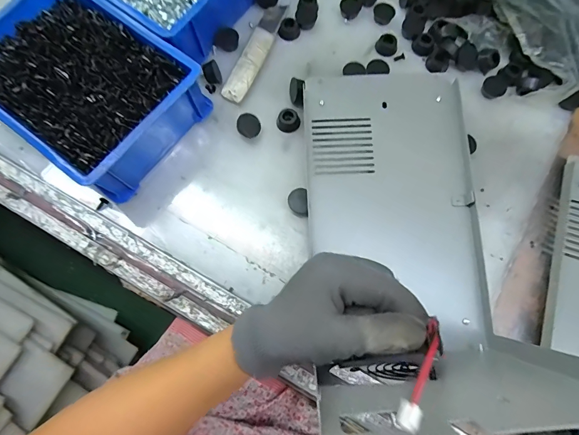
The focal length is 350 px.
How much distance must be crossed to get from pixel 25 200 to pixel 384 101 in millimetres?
370

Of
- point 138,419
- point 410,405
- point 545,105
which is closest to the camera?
point 410,405

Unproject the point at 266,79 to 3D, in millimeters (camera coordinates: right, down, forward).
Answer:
(-24, -150, 386)

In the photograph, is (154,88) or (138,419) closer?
(138,419)

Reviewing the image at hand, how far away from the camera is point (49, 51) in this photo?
0.340m

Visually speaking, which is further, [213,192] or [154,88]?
[213,192]

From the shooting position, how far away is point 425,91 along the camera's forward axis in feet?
1.146

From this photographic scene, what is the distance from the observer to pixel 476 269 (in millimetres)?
309

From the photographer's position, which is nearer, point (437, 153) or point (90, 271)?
point (437, 153)

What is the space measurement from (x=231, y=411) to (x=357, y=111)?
13.19 inches

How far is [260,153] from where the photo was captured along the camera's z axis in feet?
1.209

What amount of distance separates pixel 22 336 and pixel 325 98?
2.348ft

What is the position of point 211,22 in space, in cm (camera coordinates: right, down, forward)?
(-8.0, -20.3, 37.1)

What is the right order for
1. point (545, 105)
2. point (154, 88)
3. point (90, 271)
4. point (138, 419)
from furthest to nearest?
point (90, 271) → point (545, 105) → point (154, 88) → point (138, 419)

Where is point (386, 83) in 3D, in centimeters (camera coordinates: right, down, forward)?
(10.1, -13.9, 35.9)

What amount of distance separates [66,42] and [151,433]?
34.8cm

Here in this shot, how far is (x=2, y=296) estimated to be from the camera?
29.02 inches

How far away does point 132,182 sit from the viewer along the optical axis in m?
0.353

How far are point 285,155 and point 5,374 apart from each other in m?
0.676

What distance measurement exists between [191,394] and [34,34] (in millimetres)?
349

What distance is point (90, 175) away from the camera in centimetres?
29.9

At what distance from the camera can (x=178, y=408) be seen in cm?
26.4

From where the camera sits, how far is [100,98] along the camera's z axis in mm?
317
